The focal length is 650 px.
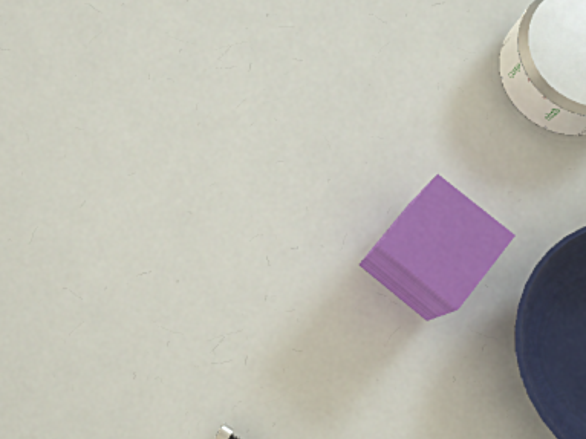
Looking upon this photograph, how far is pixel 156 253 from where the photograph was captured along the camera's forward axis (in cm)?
36.4

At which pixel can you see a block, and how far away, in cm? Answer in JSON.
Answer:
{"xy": [436, 250], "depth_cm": 32.9}

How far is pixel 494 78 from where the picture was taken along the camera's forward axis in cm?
41.5

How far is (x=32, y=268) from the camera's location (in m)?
0.35

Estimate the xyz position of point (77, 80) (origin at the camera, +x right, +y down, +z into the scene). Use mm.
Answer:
(-129, -83, 386)

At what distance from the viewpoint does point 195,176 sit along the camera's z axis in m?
0.38

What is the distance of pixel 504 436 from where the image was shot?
0.36 m

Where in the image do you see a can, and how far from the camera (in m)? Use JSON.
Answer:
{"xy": [580, 58], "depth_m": 0.384}

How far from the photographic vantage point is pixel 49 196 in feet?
1.20

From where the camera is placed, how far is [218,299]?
0.36 metres

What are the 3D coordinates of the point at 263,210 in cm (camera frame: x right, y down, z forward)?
(-1.8, -0.5, 37.7)

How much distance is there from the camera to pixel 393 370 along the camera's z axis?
14.21 inches
